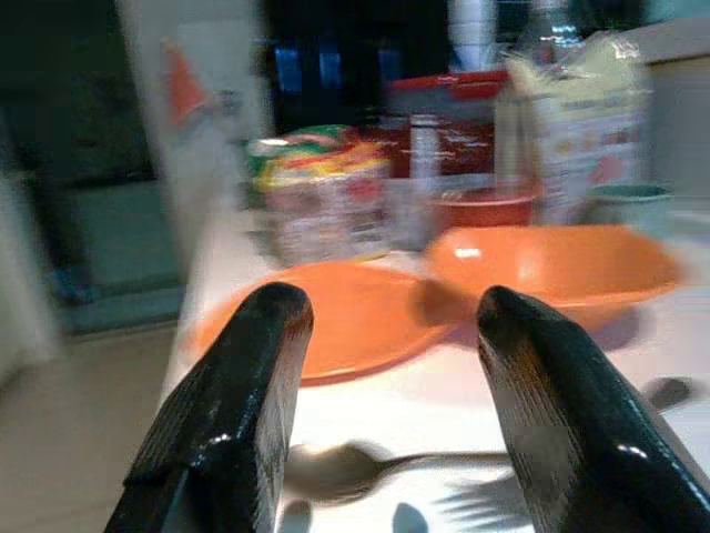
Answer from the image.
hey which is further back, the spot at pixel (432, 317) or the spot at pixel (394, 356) The spot at pixel (432, 317)
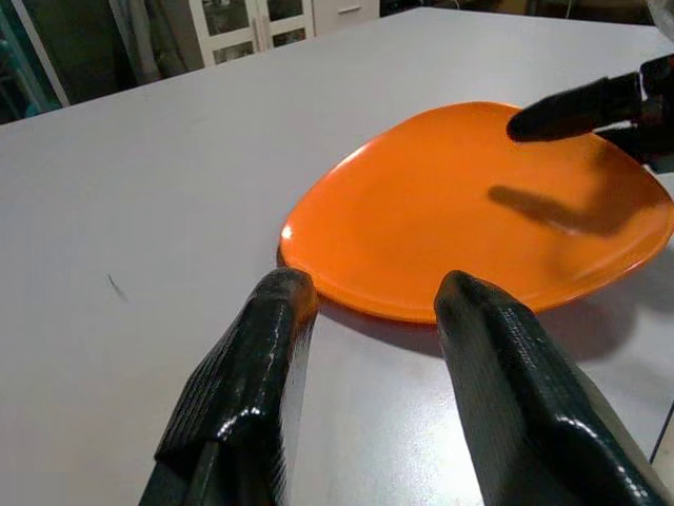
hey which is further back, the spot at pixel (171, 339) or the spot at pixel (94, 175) The spot at pixel (94, 175)
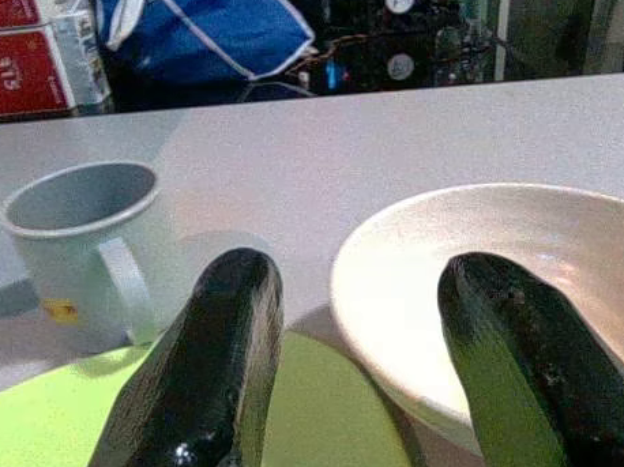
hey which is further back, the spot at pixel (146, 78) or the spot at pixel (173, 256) The spot at pixel (146, 78)
